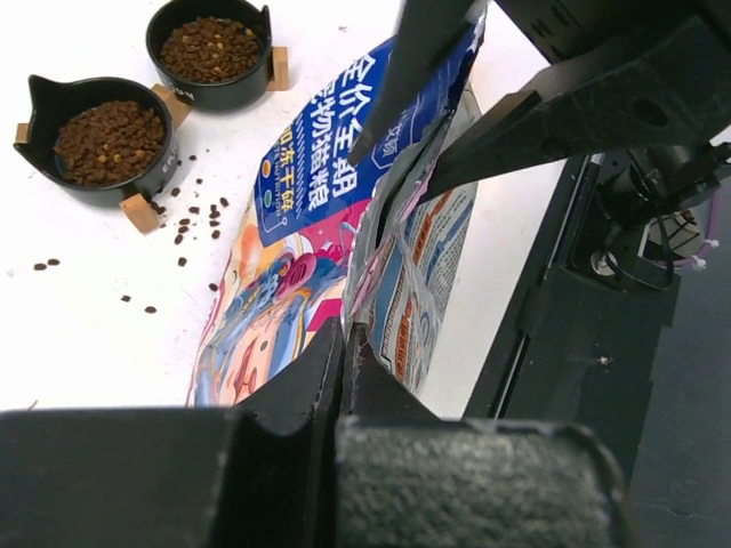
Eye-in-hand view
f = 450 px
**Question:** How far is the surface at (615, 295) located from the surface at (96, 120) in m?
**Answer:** About 0.555 m.

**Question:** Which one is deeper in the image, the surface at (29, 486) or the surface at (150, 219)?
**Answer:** The surface at (150, 219).

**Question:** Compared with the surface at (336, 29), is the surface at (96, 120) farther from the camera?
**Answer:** No.

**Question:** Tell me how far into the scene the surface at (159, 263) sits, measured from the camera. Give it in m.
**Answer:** About 0.437 m.

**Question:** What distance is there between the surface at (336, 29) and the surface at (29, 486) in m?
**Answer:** About 0.614 m.

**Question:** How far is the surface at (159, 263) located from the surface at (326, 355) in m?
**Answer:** About 0.381 m.

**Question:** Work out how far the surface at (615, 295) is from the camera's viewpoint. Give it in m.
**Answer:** About 0.478 m.

